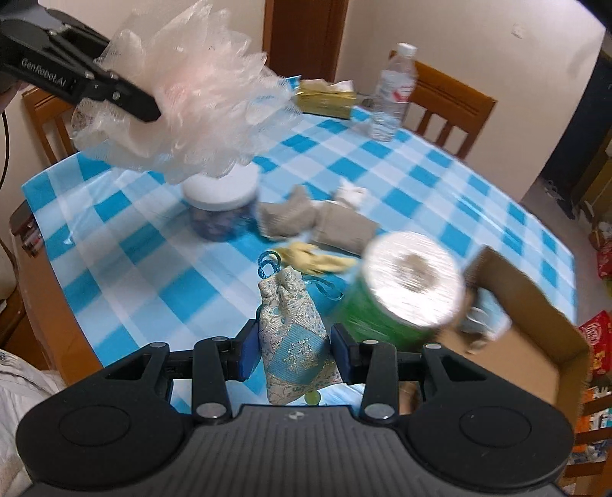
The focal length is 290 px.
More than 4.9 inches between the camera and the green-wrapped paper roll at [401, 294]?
Yep.
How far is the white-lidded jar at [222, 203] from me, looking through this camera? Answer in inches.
11.7 inches.
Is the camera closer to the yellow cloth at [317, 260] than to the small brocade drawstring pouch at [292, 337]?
Nope.
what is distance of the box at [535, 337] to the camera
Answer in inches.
11.2 inches.
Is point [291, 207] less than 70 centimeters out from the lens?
Yep.
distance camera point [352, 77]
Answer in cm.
187.5 centimeters.
